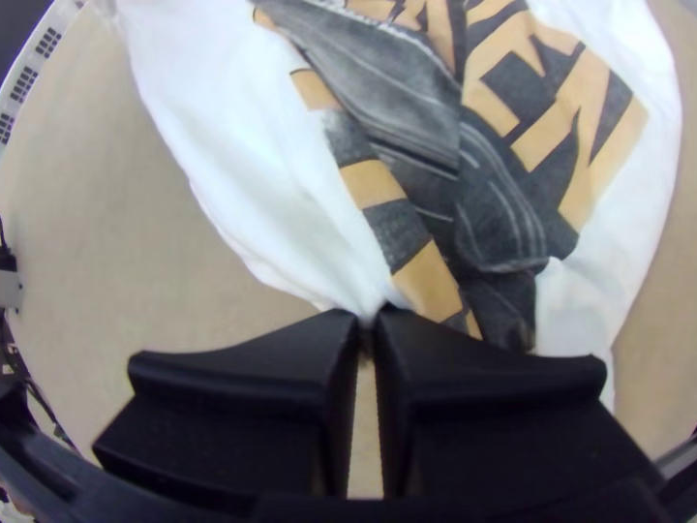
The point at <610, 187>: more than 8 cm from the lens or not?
yes
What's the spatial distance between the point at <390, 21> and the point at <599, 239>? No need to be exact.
16 cm
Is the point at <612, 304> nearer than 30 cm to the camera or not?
yes
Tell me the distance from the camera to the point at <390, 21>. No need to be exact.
15 cm
